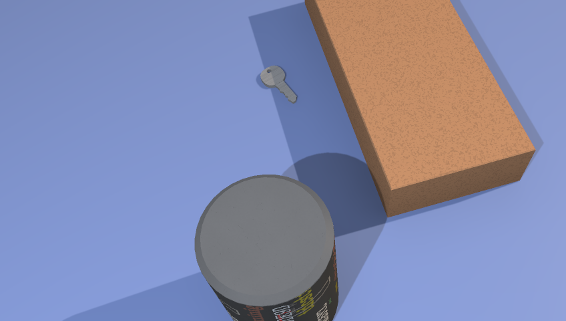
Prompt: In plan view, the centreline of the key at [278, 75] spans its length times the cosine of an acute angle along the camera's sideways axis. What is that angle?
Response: Approximately 57 deg

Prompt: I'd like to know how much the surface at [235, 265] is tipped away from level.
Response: Approximately 0 deg

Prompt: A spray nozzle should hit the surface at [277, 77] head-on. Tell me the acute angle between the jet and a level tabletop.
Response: Approximately 89 deg

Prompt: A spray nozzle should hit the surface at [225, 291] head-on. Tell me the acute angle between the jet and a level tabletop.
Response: Approximately 44 deg

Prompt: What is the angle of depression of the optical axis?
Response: Approximately 59 deg

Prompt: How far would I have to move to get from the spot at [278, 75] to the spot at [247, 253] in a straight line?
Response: Approximately 22.6 cm

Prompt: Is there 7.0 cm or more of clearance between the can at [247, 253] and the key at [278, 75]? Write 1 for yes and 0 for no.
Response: 1

